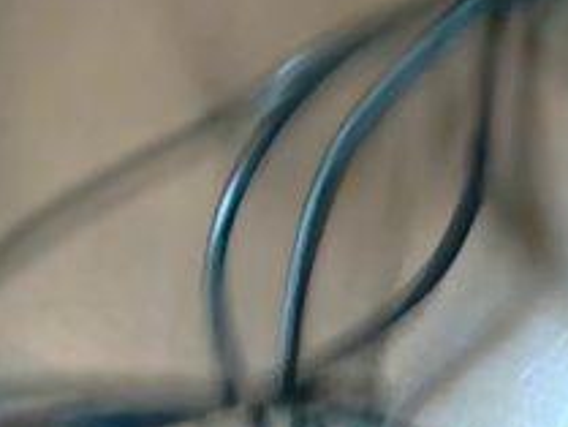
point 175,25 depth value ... 28.3 cm
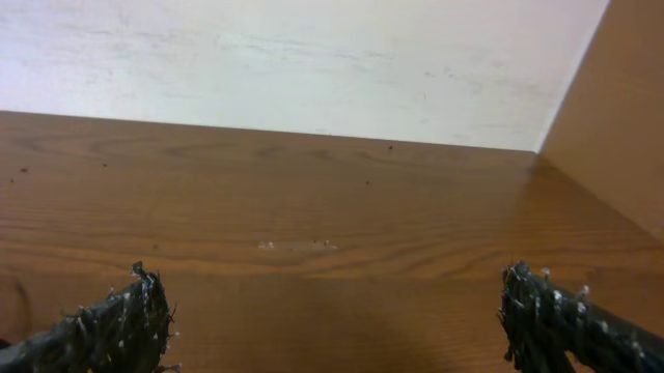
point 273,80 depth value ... 55.9 cm
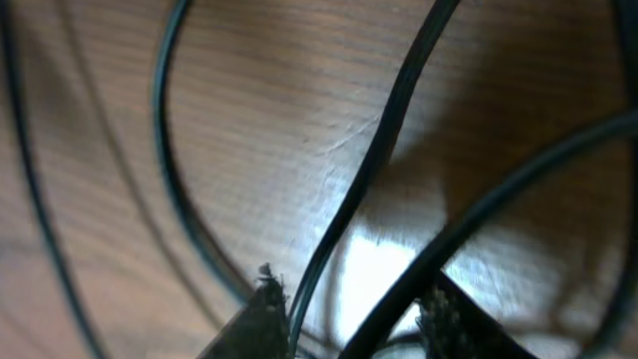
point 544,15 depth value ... 8.8 cm
